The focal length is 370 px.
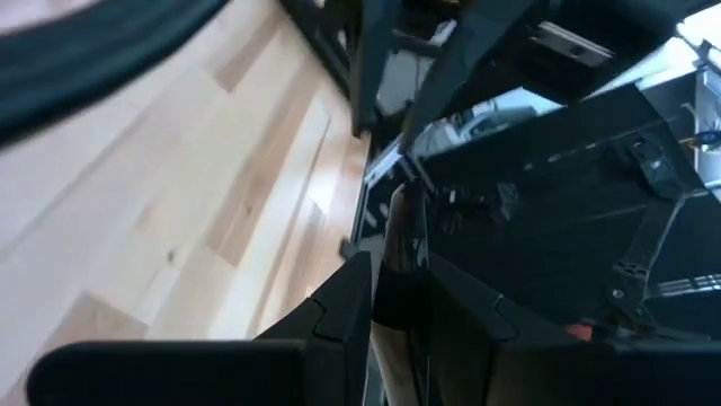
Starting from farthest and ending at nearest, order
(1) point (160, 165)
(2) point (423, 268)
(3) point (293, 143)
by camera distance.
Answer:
(3) point (293, 143), (1) point (160, 165), (2) point (423, 268)

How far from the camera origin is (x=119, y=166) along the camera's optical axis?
25.7 cm

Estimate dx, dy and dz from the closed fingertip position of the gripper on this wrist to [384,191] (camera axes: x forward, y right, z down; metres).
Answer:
(0.632, 0.034, -0.050)

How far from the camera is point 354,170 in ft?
1.854

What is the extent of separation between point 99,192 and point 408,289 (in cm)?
24.0

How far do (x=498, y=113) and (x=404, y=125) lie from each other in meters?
3.492

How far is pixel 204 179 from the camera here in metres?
0.316

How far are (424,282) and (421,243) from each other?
0.010 m

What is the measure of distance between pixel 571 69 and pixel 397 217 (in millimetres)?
141

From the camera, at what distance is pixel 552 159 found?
256.3 centimetres

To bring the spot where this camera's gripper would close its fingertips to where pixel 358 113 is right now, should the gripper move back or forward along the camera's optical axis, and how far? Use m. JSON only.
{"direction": "forward", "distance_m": 0.022}

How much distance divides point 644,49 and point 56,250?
0.317 m

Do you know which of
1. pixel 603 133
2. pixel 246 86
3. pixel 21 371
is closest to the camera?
pixel 21 371

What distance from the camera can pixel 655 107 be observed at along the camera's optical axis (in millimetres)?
2435

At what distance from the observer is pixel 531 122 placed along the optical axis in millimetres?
2899

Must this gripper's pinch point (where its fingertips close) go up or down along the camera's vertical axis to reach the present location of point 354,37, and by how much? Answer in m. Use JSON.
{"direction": "up", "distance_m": 0.090}

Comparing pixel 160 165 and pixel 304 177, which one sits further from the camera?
pixel 304 177

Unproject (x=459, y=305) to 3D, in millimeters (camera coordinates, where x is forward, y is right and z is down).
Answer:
(72, 19, 19)

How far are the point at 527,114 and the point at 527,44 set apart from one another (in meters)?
3.163

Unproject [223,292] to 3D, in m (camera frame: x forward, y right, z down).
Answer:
(0.300, -0.115, 0.071)

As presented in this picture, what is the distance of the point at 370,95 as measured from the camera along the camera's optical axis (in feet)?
0.433

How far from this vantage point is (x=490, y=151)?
2975 millimetres

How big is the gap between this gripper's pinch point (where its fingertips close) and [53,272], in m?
0.212

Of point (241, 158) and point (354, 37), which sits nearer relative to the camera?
point (354, 37)

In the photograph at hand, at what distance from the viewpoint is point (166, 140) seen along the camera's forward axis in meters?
0.295

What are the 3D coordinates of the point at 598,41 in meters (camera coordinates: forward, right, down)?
(0.159, 0.104, -0.073)

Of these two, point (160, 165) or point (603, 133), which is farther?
point (603, 133)
